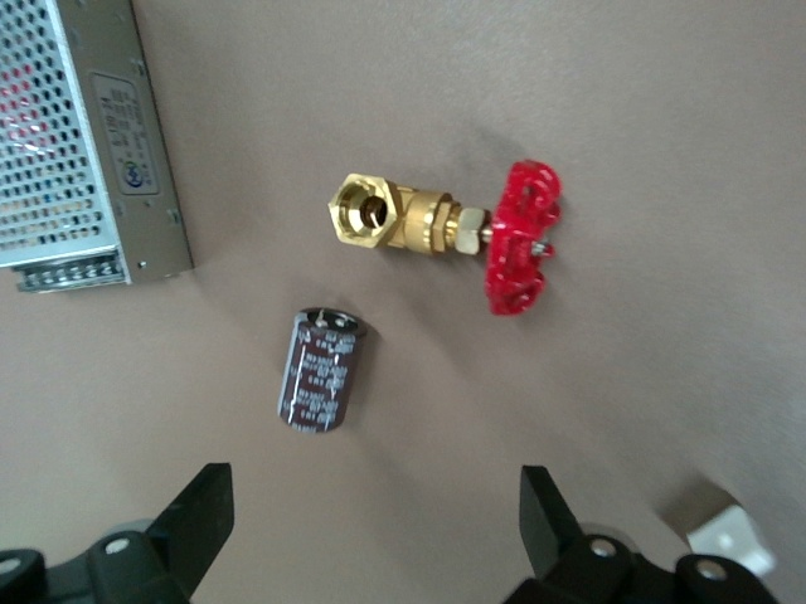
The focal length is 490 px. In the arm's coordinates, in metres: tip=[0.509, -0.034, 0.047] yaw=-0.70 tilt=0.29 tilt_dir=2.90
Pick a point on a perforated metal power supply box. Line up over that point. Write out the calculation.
Perforated metal power supply box: pixel (91, 217)
Spot straight below the gripper: (417, 418)
Error right in the picture ≈ -0.125 m
Error up in the picture ≈ 0.092 m
Picture right, in the arm's axes = (cos(yaw), sin(yaw)) = (cos(-0.70), sin(-0.70)) = (0.765, -0.644)
Picture up, in the arm's axes = (-sin(yaw), cos(yaw)) = (0.644, 0.765)
Move = error right * picture right + error up * picture up = -0.125 * (0.765, -0.644) + 0.092 * (0.644, 0.765) = (-0.036, 0.151) m
New position = tip + move = (0.509, -0.034) + (-0.036, 0.151) = (0.473, 0.117) m
Distance to move = sqrt((-0.036)^2 + 0.151^2) = 0.155 m
Lined up before moving (within 0.02 m)? 0.155 >= 0.02, so no
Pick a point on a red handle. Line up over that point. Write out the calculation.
Red handle: pixel (527, 210)
Spot straight below the gripper: (417, 418)
Error right in the picture ≈ 0.046 m
Error up in the picture ≈ 0.093 m
Picture right, in the arm's axes = (cos(yaw), sin(yaw)) = (cos(-0.70), sin(-0.70)) = (0.765, -0.644)
Picture up, in the arm's axes = (-sin(yaw), cos(yaw)) = (0.644, 0.765)
Move = error right * picture right + error up * picture up = 0.046 * (0.765, -0.644) + 0.093 * (0.644, 0.765) = (0.095, 0.042) m
New position = tip + move = (0.509, -0.034) + (0.095, 0.042) = (0.604, 0.008) m
Distance to move = sqrt(0.095^2 + 0.042^2) = 0.104 m
Lined up before moving (within 0.02 m)? 0.104 >= 0.02, so no
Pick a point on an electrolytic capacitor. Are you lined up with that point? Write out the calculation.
Electrolytic capacitor: pixel (329, 336)
Spot straight below the gripper: (417, 418)
Error right in the picture ≈ -0.028 m
Error up in the picture ≈ 0.044 m
Picture right, in the arm's axes = (cos(yaw), sin(yaw)) = (cos(-0.70), sin(-0.70)) = (0.765, -0.644)
Picture up, in the arm's axes = (-sin(yaw), cos(yaw)) = (0.644, 0.765)
Move = error right * picture right + error up * picture up = -0.028 * (0.765, -0.644) + 0.044 * (0.644, 0.765) = (0.007, 0.052) m
New position = tip + move = (0.509, -0.034) + (0.007, 0.052) = (0.516, 0.018) m
Distance to move = sqrt(0.007^2 + 0.052^2) = 0.052 m
Lined up (within 0.02 m)? 0.052 >= 0.02, so no
